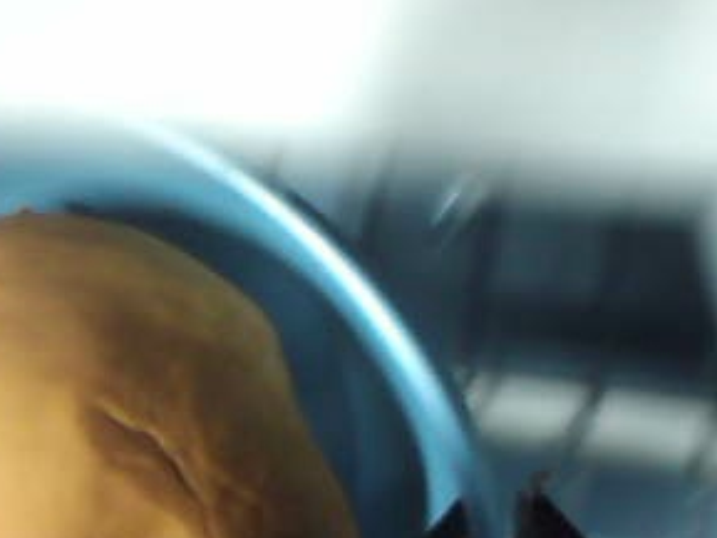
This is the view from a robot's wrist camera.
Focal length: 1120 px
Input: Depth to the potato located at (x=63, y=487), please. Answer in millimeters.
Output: 127
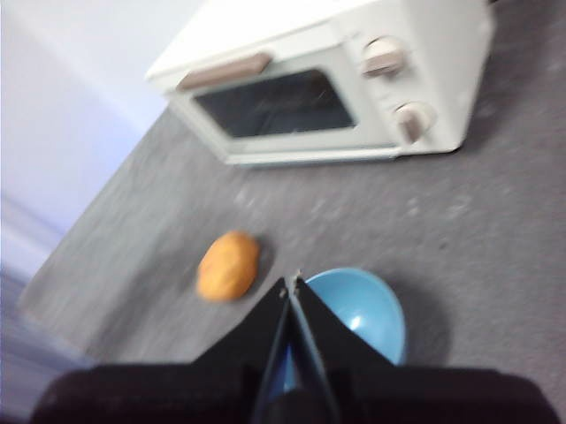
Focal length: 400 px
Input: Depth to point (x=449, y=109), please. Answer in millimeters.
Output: 382
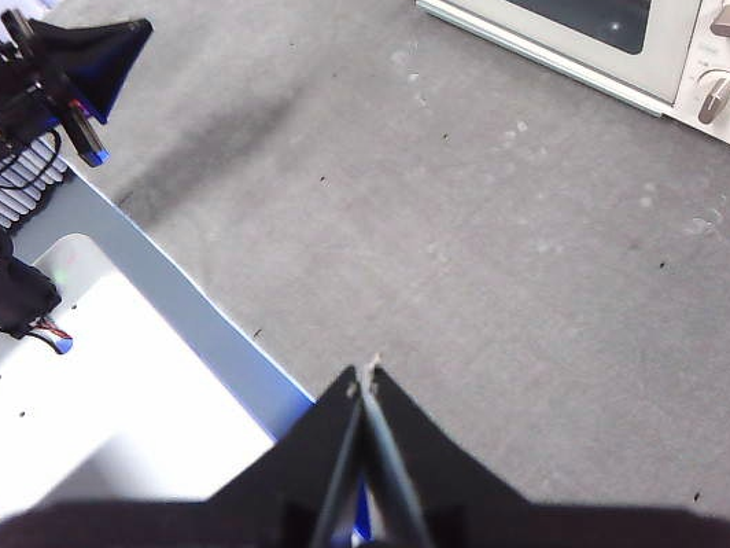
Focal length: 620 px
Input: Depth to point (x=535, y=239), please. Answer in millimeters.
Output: 506
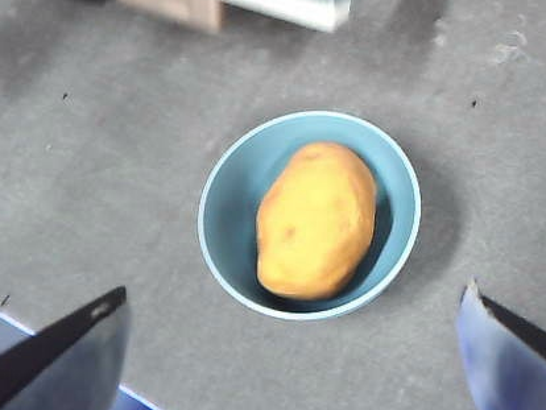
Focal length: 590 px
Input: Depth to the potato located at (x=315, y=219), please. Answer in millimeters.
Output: 311
